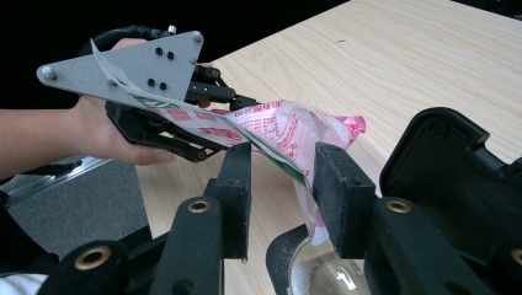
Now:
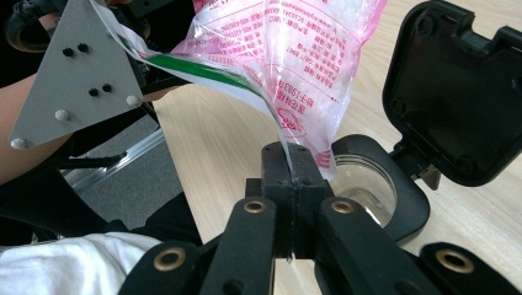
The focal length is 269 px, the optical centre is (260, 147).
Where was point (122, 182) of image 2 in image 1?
[71, 194]
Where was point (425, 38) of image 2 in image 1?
[434, 139]
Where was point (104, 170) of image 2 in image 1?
[51, 178]
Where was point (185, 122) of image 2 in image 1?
hidden
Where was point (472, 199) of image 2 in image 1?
hidden
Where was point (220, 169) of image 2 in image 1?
hidden
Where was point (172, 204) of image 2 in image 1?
[132, 238]
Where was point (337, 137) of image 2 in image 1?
hidden
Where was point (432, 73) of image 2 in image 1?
[438, 172]
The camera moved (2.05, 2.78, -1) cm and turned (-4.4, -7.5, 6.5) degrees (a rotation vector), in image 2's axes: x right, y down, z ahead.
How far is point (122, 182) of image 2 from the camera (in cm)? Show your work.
Match in image 1: (71, 194)
Lens distortion: small
Without the rotation = (71, 194) rotated by (4.4, 7.5, -6.5) degrees = (126, 188)
Disparity in y = 188 − 182 = 6 px, too small to triangulate
Depth ≈ 132.4 cm
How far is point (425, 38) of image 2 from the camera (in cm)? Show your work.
Match in image 1: (434, 139)
Lens distortion: small
Without the rotation = (434, 139) rotated by (4.4, 7.5, -6.5) degrees = (487, 92)
Disparity in x = 487 − 425 = 62 px
Pixels from centre = 487 − 260 = 227 px
Depth = (focal length × move right − pixels from centre × move ahead) ÷ disparity = (269 × 2.05 − 227 × (-1)) ÷ 62 = (551.45 − (-227)) ÷ 62 = 778.45 ÷ 62 = 12.6 cm
